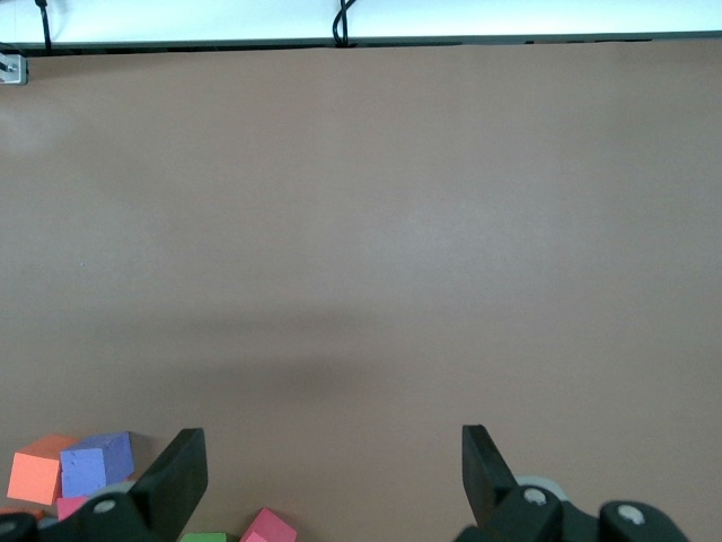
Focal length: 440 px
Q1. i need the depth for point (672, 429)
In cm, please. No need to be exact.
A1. 60 centimetres

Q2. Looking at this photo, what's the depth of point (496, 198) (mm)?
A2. 605 millimetres

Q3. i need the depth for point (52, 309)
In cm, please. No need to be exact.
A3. 63 centimetres

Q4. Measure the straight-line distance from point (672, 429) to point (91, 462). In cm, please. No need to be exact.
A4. 78 centimetres

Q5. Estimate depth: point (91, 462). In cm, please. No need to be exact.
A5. 56 centimetres

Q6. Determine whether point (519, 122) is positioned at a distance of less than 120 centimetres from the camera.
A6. yes

